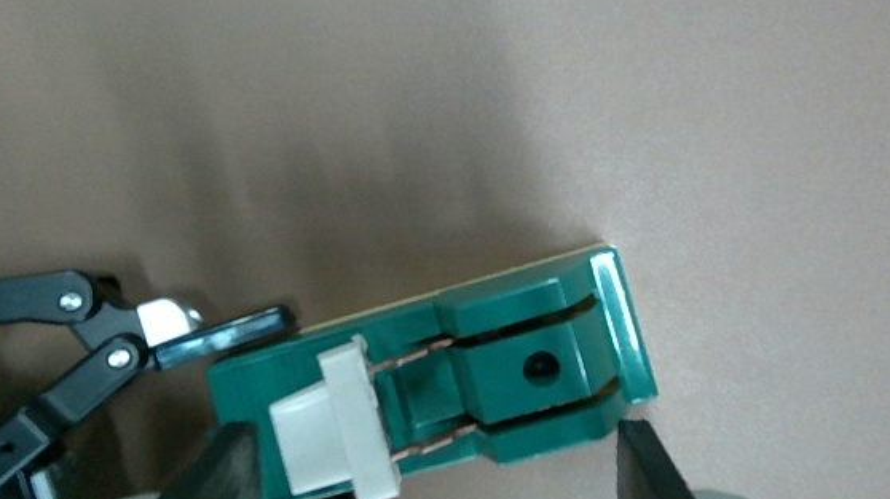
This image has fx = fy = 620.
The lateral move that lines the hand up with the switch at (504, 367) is 0.02 meters right.
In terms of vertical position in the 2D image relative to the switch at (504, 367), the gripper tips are further down.
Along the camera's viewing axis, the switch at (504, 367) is 0.15 meters out.
